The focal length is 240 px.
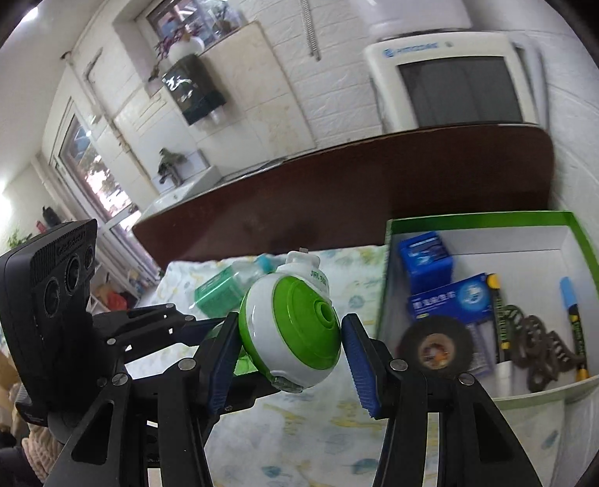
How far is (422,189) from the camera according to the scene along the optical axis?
25.2 centimetres

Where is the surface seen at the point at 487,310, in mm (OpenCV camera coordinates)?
(198, 66, 187)

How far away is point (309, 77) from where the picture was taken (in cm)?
62.8

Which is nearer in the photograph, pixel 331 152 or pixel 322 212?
pixel 331 152

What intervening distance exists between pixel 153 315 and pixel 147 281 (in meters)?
2.505

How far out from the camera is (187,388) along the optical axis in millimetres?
57

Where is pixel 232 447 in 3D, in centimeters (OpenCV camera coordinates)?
(-7.6, 23.6, 19.6)

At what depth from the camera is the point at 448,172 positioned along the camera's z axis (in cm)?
22.6

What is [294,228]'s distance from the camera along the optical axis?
355mm

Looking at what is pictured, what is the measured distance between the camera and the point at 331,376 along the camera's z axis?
0.769 feet

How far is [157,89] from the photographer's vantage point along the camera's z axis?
70.9 cm

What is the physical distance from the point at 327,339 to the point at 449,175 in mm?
239

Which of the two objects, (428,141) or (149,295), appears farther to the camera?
(149,295)

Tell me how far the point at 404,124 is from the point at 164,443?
1.068 ft

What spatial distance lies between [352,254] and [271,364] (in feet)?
0.884

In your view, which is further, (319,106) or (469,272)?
(319,106)

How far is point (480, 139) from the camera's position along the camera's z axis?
0.186 m

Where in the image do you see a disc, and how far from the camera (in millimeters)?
(435, 347), 177 millimeters
